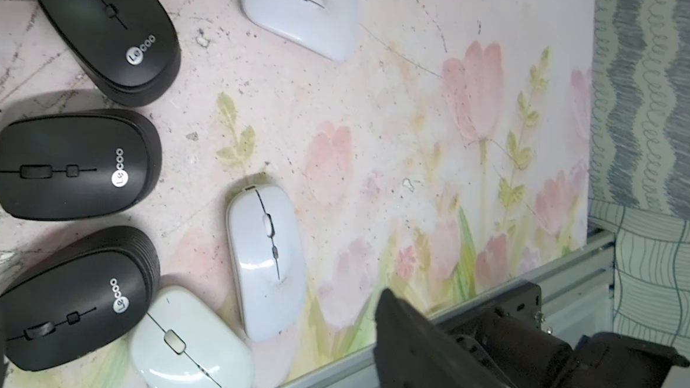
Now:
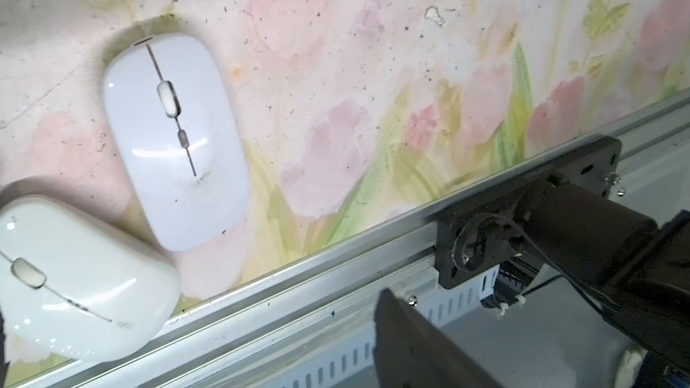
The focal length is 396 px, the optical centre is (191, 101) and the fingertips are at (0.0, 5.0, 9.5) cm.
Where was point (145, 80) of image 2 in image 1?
[255, 211]
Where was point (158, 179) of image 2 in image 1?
[256, 279]
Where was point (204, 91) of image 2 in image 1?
[286, 222]
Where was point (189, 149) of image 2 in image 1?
[277, 259]
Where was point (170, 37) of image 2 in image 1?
[268, 186]
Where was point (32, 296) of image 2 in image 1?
[175, 360]
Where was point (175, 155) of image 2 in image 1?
[268, 263]
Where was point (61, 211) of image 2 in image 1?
[193, 298]
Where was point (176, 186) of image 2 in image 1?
[267, 285]
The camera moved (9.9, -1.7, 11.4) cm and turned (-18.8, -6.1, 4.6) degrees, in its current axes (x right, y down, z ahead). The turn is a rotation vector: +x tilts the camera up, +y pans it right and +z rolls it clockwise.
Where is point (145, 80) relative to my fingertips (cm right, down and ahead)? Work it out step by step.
In image 1: (255, 211)
Lens distortion: small
With the camera's turn undone = (255, 211) rotated by (18.8, 6.1, -4.6) degrees = (300, 72)
Shift in x = 300 - 145 = 155 px
Pixels from centre = 300 - 191 = 109 px
Depth = (focal length * move right - pixels from centre * move ahead) / shift = (396 * 9.9 - 109 * 11.4) / 155 = (3920.4 - 1242.6) / 155 = 2677.8 / 155 = 17.3 cm
Right of the camera = (x - centre x) * depth / focal length = (145 - 191) * 17.3 / 396 = -2.0 cm
Down from the camera = (y - centre y) * depth / focal length = (80 - 101) * 17.3 / 396 = -0.9 cm
Offset = (right, down, depth) - fingertips = (-2.0, -0.9, 17.3) - (0.0, 5.0, 9.5) = (-2.0, -5.9, 7.8) cm
Is that point where the fingertips would close? no
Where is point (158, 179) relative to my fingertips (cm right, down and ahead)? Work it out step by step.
In image 1: (256, 279)
Lens distortion: small
With the camera's turn undone = (256, 279) rotated by (18.8, 6.1, -4.6) degrees = (302, 134)
Shift in x = 302 - 158 = 144 px
Pixels from centre = 302 - 191 = 111 px
Depth = (focal length * move right - pixels from centre * move ahead) / shift = (396 * 9.9 - 111 * 11.4) / 144 = (3920.4 - 1265.4) / 144 = 2655 / 144 = 18.4 cm
Right of the camera ≈ -1.6 cm
Down from the camera ≈ 3.4 cm
Offset = (right, down, depth) - fingertips = (-1.6, 3.4, 18.4) - (0.0, 5.0, 9.5) = (-1.6, -1.6, 8.9) cm
Is that point where the fingertips would close? no
